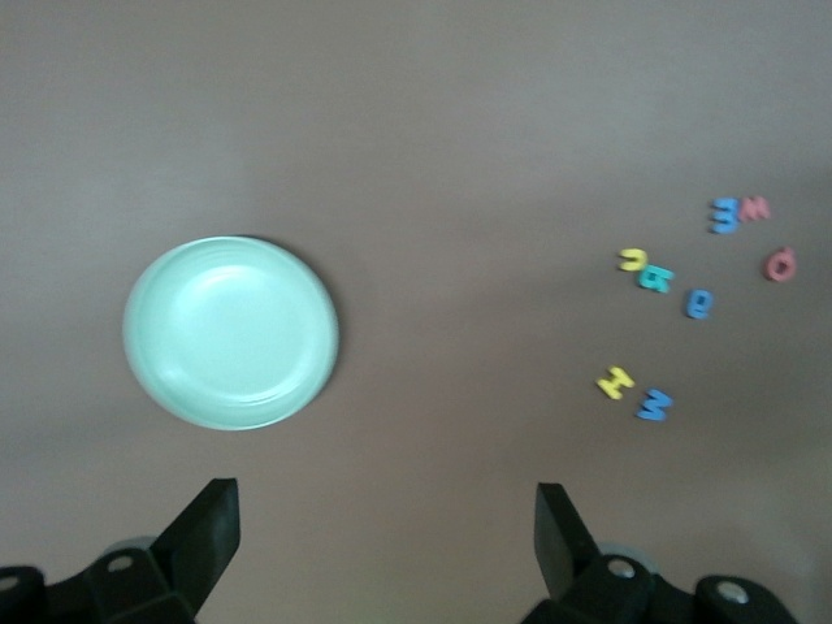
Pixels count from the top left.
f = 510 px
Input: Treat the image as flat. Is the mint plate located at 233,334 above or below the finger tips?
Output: above
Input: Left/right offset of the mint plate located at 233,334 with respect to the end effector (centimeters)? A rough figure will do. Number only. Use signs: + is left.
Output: +18
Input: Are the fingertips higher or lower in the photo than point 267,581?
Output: higher
